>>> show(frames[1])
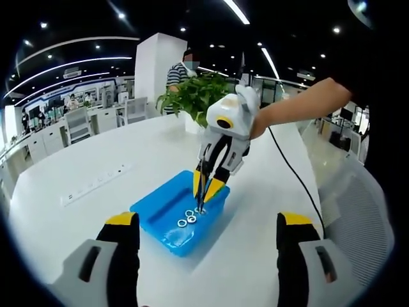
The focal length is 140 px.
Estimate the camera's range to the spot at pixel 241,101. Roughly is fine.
Approximately 19 cm
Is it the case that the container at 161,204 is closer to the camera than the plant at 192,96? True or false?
True
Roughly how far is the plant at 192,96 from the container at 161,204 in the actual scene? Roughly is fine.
Approximately 49 cm
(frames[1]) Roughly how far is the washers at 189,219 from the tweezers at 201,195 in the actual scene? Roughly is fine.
Approximately 7 cm
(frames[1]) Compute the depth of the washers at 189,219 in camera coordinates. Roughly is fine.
Approximately 25 cm
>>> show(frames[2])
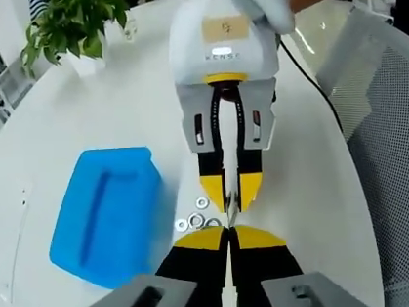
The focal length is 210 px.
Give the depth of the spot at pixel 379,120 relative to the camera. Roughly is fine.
Approximately 21 cm
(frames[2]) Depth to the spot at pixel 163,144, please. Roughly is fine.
Approximately 32 cm
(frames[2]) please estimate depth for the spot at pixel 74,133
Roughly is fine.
Approximately 40 cm
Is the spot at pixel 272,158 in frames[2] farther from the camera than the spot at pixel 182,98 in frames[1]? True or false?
False
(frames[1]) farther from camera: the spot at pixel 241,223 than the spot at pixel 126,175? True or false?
False
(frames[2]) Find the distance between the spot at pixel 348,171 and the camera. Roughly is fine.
Approximately 22 cm
